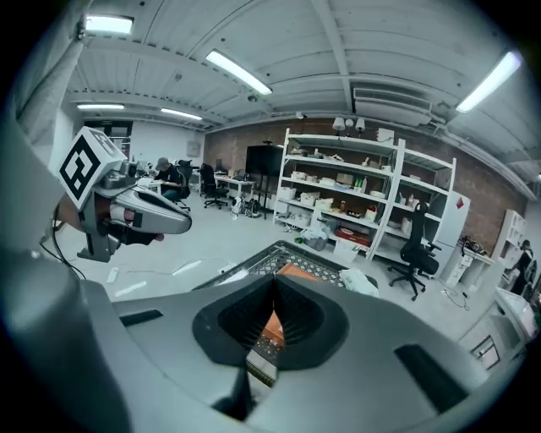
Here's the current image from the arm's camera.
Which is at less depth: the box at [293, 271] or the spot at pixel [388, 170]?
Closer: the box at [293, 271]
